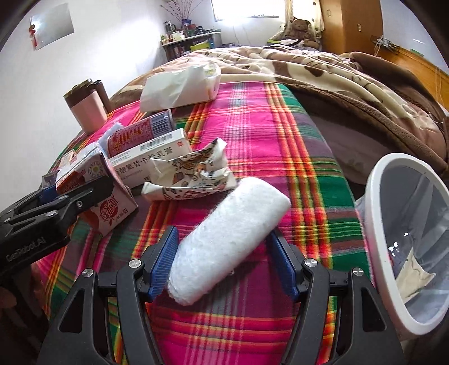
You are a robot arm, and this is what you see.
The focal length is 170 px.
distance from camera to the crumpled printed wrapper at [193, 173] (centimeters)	14.4
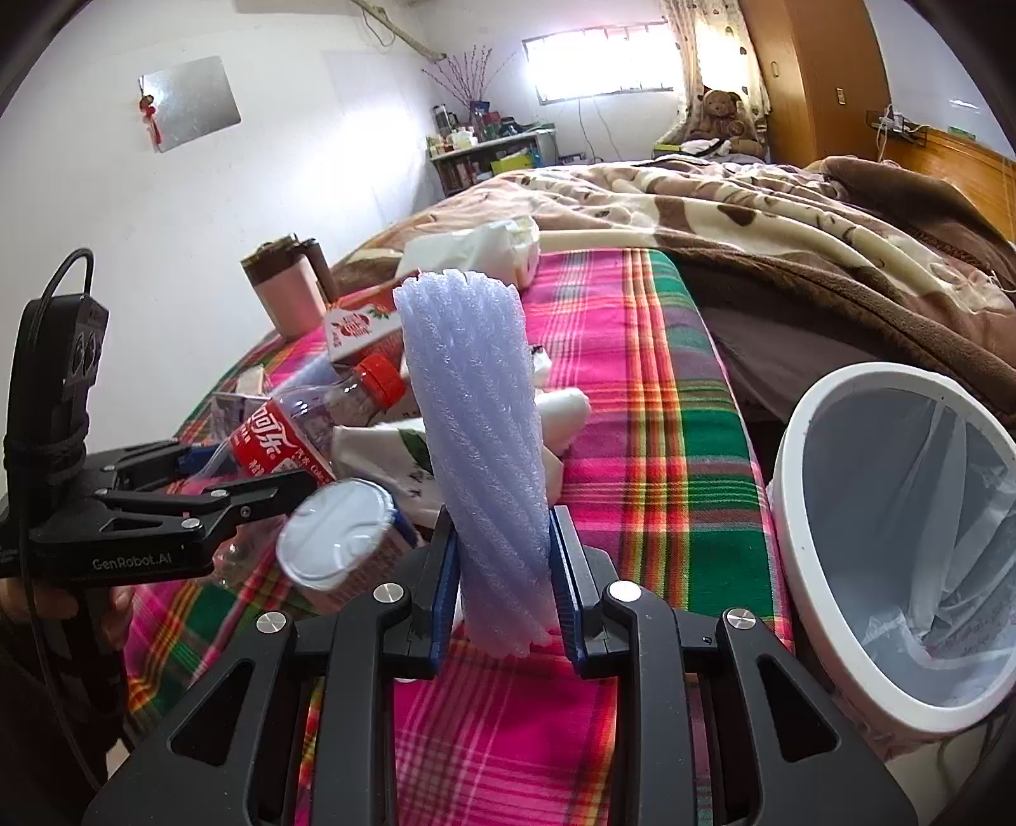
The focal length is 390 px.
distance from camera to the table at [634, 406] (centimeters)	21.3
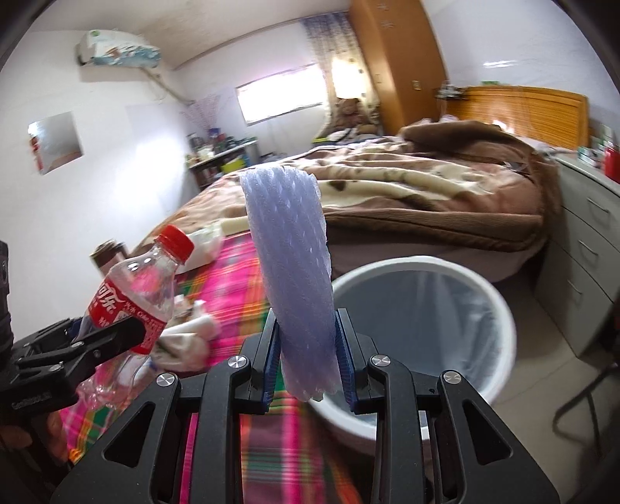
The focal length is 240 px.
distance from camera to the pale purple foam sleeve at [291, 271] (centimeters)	9.5
